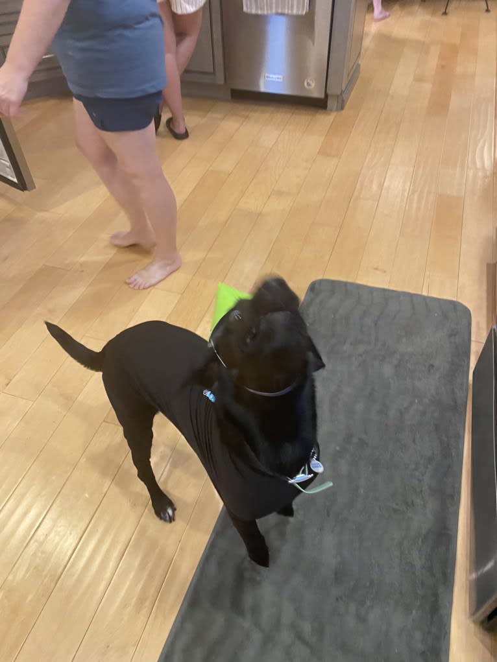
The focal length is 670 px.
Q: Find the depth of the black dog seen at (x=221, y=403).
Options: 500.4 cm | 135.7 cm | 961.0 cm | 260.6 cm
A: 135.7 cm
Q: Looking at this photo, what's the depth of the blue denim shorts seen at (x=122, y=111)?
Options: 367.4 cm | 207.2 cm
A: 207.2 cm
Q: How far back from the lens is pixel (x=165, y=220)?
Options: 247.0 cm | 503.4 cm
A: 247.0 cm
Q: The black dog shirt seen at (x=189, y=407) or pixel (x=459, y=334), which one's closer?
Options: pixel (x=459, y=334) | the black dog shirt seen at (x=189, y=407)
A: the black dog shirt seen at (x=189, y=407)
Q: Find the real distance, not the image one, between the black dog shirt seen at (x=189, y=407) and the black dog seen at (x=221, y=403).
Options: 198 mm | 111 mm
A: 198 mm
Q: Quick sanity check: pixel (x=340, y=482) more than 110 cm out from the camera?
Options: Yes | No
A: Yes
